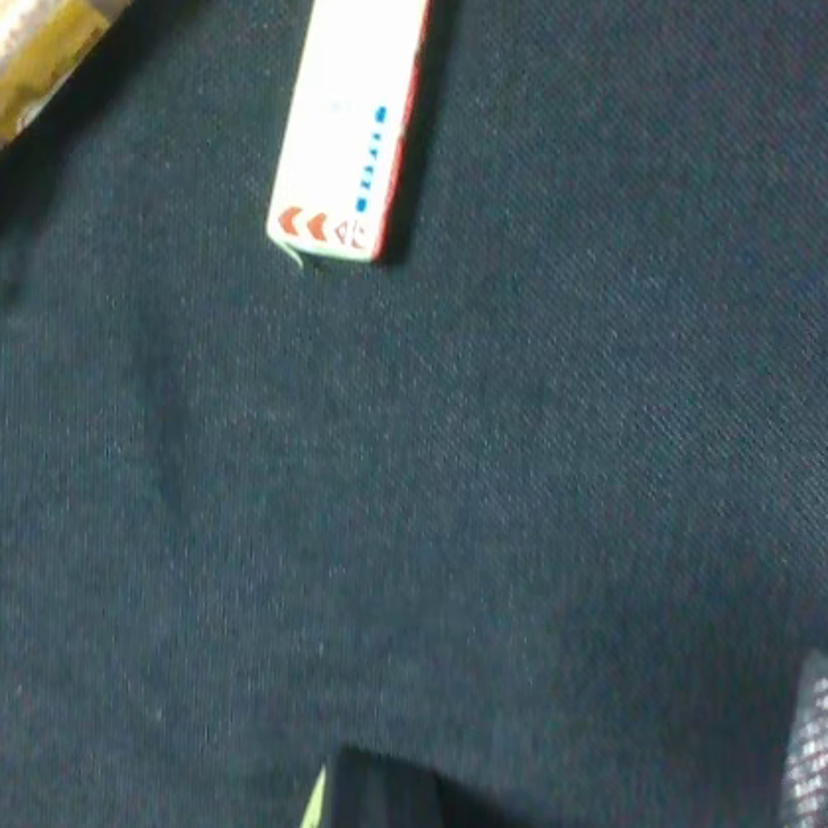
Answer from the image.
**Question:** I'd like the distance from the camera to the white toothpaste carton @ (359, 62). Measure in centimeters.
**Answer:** about 30.8 centimeters

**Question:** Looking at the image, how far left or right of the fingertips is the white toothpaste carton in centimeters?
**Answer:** right 2.1 centimeters

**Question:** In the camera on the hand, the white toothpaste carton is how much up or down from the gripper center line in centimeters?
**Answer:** up 4.4 centimeters

